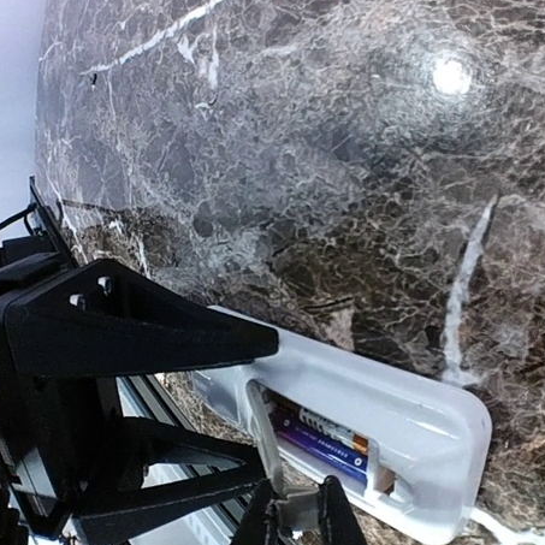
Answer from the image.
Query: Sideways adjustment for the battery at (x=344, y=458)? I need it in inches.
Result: 0.5 in right or so.
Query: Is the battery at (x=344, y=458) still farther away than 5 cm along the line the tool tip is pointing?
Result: no
